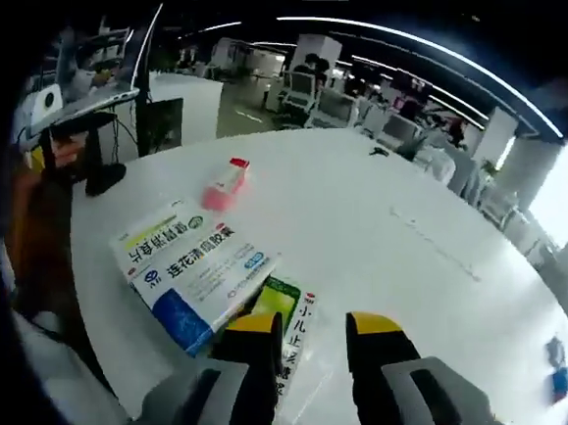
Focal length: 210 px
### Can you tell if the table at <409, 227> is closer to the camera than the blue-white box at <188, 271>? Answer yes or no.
no

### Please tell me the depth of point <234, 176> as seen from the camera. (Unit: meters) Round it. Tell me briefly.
In camera coordinates, point <234, 176> has a depth of 0.36m.

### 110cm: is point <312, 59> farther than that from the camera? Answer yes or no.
yes

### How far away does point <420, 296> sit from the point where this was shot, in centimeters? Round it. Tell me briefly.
Point <420, 296> lies at roughly 26cm from the camera.

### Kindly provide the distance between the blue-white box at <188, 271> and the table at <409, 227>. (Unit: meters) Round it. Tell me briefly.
The table at <409, 227> lies at a distance from the blue-white box at <188, 271> of about 0.44m.

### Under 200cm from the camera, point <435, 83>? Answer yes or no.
no

